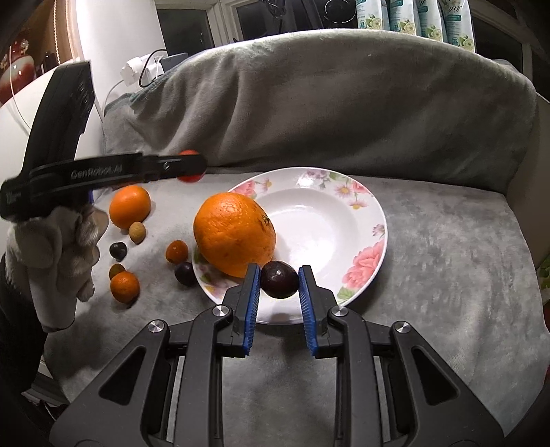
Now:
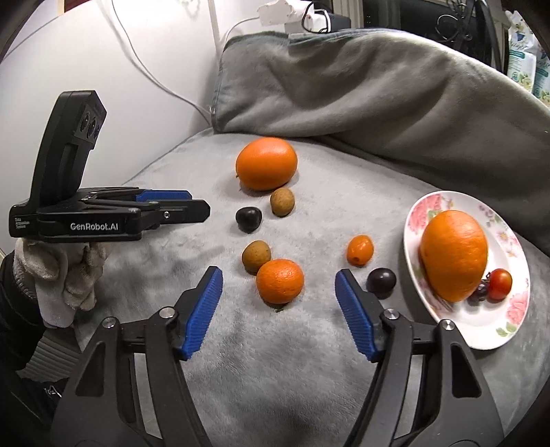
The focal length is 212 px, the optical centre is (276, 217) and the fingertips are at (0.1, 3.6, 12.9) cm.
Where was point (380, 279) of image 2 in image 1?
[180, 271]
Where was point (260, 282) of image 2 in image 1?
[111, 289]
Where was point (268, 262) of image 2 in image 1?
[115, 276]
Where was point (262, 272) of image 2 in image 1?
[111, 282]
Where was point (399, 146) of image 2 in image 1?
[226, 152]
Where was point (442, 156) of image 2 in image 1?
[262, 143]
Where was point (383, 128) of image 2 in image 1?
[212, 142]
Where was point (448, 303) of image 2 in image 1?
[238, 279]
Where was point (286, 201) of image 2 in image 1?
[135, 231]
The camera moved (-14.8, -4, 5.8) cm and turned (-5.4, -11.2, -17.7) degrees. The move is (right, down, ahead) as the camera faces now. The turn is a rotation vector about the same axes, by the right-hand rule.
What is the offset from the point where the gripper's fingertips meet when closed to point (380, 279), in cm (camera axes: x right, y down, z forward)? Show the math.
Match in image 1: (180, 271)
Lens distortion: too large to triangulate
Depth ≈ 14.7 cm
Right of the camera ≈ 8.1 cm
Down from the camera ≈ 4.9 cm
From the fingertips = (right, down, depth) - fingertips = (8.1, 4.9, 14.7) - (0.1, 3.6, 12.9) = (8.0, 1.3, 1.8) cm
Is that point where the fingertips would close? no
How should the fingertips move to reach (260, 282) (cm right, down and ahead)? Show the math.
Match in image 1: (111, 289)
Lens distortion: too large to triangulate
Depth ≈ 15.3 cm
Right of the camera ≈ -1.2 cm
Down from the camera ≈ 4.9 cm
From the fingertips = (right, down, depth) - fingertips = (-1.2, 4.9, 15.3) - (0.1, 3.6, 12.9) = (-1.3, 1.3, 2.4) cm
Is that point where the fingertips would close? no
